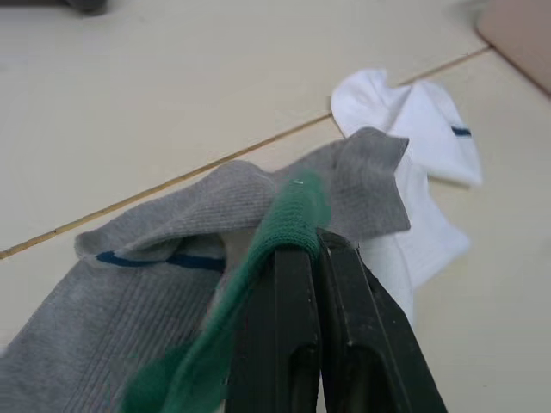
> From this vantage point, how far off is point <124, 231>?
18.9 cm
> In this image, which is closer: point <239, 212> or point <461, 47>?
point <239, 212>
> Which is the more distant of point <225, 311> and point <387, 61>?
point <387, 61>
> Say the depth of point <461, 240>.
23.8 cm
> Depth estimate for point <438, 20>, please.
41.6 cm
